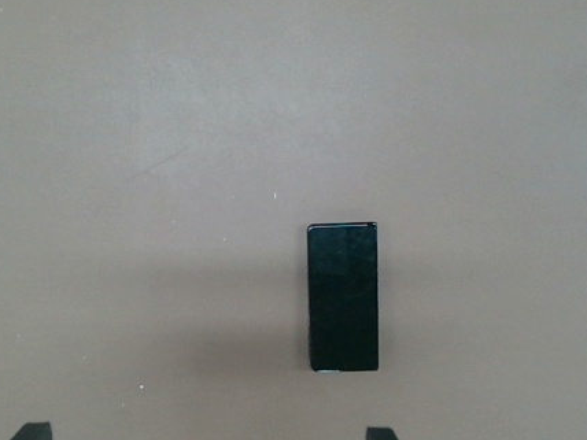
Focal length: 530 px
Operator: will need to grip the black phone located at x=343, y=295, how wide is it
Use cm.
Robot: It measures about 7.1 centimeters.
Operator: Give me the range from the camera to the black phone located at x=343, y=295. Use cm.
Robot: 55.4 centimeters, roughly.
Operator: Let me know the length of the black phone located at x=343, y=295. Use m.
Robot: Approximately 0.156 meters.
